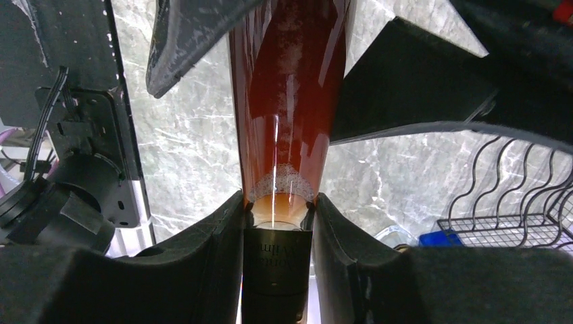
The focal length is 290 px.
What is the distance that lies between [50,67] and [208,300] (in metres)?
0.322

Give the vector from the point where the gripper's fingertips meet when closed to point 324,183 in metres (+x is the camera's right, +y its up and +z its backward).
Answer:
(0.050, -0.014, -0.256)

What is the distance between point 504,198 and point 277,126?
1.579ft

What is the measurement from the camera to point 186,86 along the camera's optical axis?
12.10 inches

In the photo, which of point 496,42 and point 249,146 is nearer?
point 496,42

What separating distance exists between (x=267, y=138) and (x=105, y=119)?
0.274m

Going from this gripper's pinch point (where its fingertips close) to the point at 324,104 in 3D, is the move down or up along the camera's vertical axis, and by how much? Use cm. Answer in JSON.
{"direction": "up", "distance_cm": 4.3}

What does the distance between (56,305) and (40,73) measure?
0.347m

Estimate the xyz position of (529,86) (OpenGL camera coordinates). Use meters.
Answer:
(0.078, 0.024, -0.096)

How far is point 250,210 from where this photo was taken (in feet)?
0.409

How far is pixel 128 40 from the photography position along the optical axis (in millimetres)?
276

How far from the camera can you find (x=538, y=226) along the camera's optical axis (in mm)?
495

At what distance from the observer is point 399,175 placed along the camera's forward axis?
0.408 meters

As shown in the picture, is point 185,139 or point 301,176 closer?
point 301,176

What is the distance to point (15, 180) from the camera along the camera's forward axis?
35.2 centimetres

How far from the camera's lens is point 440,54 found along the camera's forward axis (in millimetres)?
119

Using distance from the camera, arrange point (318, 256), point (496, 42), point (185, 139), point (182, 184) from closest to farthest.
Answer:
1. point (496, 42)
2. point (318, 256)
3. point (185, 139)
4. point (182, 184)

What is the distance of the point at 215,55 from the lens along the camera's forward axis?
29.2cm

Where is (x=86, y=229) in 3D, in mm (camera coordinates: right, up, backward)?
(-178, -59, -252)

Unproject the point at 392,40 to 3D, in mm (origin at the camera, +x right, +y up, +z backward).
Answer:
(48, 58, -139)

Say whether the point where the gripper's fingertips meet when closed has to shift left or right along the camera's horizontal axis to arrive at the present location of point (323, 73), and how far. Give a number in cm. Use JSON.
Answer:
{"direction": "right", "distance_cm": 1.9}

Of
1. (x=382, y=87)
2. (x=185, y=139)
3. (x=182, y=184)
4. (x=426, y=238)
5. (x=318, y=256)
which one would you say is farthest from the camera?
(x=426, y=238)

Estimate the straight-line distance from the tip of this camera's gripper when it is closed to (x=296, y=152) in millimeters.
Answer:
36

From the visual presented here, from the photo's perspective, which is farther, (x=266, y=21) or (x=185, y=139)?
(x=185, y=139)

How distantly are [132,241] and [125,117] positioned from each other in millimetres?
211

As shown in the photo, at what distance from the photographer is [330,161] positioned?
0.384 m

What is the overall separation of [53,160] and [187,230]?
0.355 m
